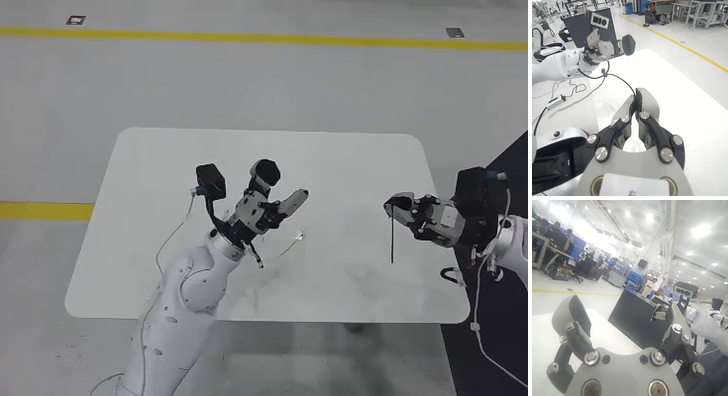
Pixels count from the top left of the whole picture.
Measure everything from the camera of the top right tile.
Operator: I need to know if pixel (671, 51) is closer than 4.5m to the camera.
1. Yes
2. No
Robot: 1.
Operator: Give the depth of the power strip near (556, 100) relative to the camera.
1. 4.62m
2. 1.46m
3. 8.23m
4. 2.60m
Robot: 2.
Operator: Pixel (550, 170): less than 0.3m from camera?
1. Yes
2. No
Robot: 2.
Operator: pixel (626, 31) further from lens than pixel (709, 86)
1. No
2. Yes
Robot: 2.
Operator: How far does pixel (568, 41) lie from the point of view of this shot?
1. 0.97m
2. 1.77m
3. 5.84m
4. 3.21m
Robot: 4.
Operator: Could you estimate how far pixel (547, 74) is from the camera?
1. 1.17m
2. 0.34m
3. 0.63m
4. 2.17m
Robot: 2.
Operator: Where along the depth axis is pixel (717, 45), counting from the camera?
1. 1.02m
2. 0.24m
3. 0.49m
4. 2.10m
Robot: 4.
